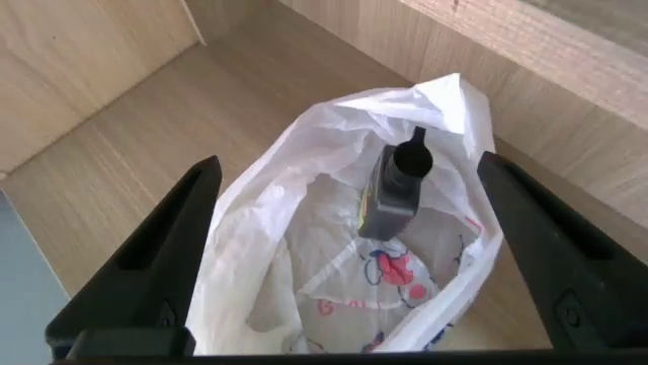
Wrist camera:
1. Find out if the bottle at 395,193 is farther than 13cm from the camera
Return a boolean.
true
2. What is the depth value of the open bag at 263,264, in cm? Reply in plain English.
That's 34.8cm.
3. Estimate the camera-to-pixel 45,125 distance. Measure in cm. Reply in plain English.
43.1cm from the camera.
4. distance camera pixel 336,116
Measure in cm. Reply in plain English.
The depth is 32.6cm.
